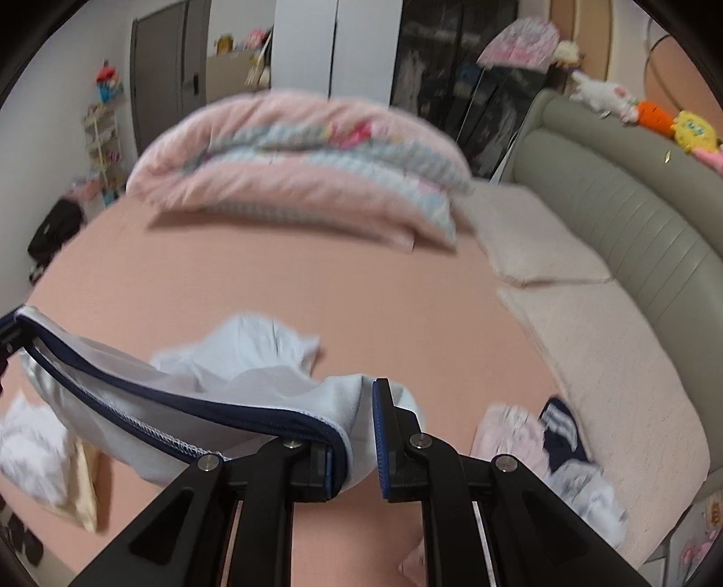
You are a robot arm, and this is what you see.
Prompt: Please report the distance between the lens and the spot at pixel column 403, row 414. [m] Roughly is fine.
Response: Roughly 0.10 metres from the viewpoint.

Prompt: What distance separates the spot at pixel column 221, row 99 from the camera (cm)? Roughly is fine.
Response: Looks like 131 centimetres.

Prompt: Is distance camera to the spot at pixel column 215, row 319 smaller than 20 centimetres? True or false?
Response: False

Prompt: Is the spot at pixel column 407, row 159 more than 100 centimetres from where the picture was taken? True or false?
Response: False

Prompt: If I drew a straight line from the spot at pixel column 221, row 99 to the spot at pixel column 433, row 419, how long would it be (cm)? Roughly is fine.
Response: My estimate is 218 centimetres.

